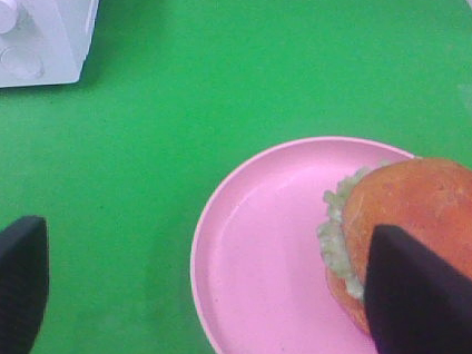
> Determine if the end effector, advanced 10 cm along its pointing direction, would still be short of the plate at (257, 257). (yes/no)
yes
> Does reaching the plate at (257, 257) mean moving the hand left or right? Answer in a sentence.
With respect to the fingers, the plate at (257, 257) is located on the right.
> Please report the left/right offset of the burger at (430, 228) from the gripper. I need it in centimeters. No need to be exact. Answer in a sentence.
The side-to-side move that centers the gripper on the burger at (430, 228) is 12 cm right.
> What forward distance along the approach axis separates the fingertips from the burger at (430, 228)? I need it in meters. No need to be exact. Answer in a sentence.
The along-axis distance from the fingertips to the burger at (430, 228) works out to 0.15 m.
